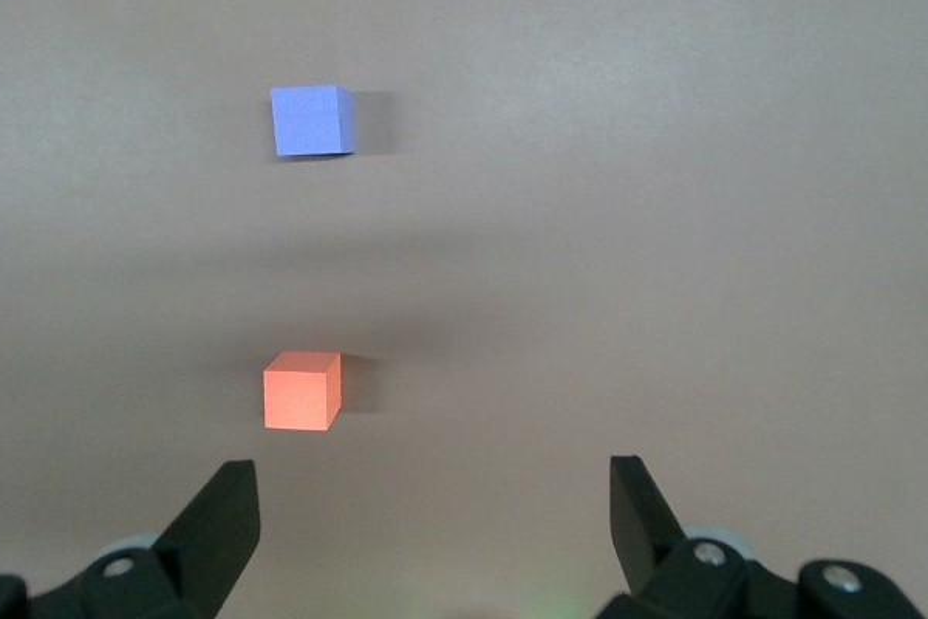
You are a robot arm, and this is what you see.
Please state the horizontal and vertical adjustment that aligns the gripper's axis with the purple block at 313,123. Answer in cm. left by 13.0 centimetres, up by 12.9 centimetres
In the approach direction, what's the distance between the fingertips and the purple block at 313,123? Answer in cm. about 39.1 centimetres
